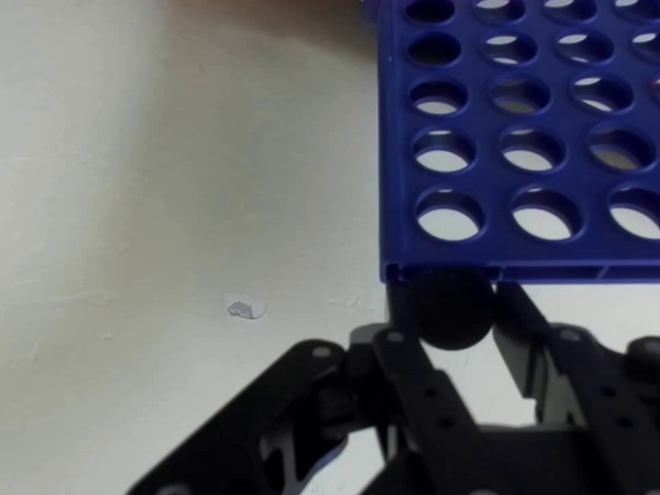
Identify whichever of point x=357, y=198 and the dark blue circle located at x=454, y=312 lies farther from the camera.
Point x=357, y=198.

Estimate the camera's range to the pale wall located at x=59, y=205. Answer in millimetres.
248 millimetres.

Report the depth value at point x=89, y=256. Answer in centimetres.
24.2 centimetres.

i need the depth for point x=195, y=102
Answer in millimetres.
314 millimetres.

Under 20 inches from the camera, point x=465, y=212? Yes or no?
Yes.

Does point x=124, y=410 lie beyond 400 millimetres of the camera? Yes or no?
No.

